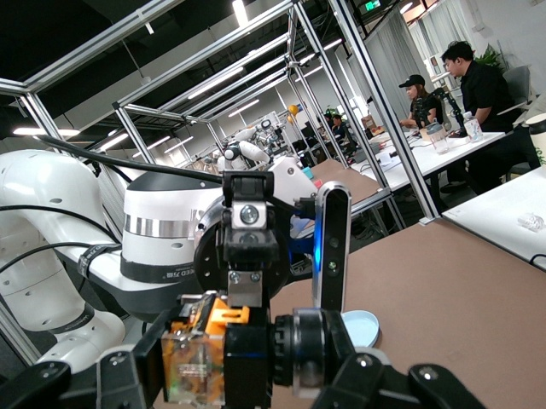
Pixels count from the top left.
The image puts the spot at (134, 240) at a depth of 31.6cm.
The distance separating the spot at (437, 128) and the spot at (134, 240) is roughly 223.5cm.
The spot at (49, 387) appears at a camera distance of 9.7cm.
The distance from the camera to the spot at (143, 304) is 31.8cm.
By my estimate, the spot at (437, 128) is 213.1cm from the camera.
